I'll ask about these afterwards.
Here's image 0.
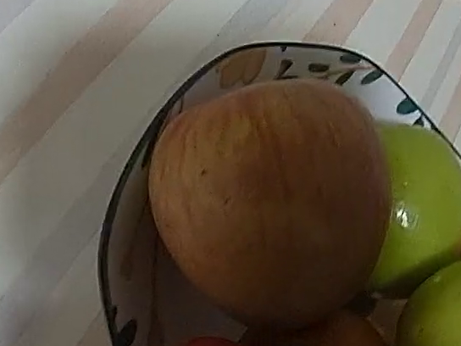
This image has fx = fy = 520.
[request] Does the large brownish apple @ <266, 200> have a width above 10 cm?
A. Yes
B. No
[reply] B.
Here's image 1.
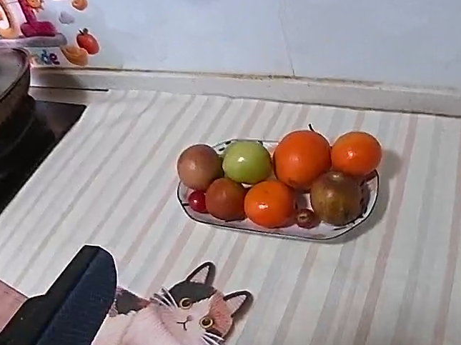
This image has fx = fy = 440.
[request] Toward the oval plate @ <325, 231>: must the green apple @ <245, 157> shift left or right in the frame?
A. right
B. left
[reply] A.
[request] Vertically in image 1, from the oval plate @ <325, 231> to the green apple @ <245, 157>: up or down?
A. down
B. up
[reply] B.
